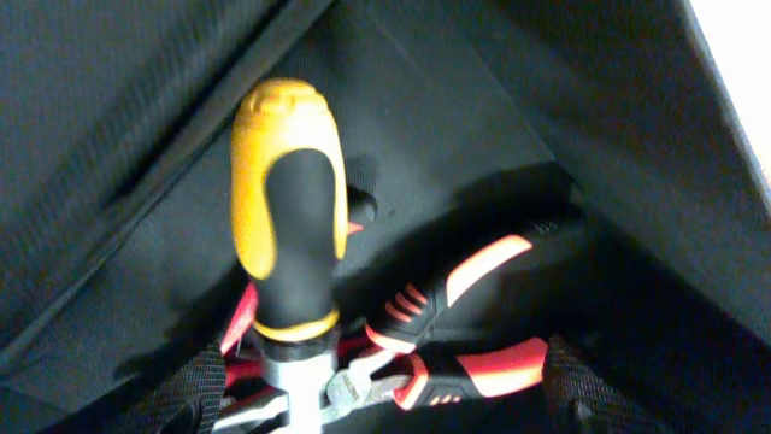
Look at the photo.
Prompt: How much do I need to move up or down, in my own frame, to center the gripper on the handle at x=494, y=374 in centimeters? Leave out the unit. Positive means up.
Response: -5.0

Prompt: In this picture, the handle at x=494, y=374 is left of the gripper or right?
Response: right

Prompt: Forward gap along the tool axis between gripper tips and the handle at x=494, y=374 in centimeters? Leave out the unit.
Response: 3.9

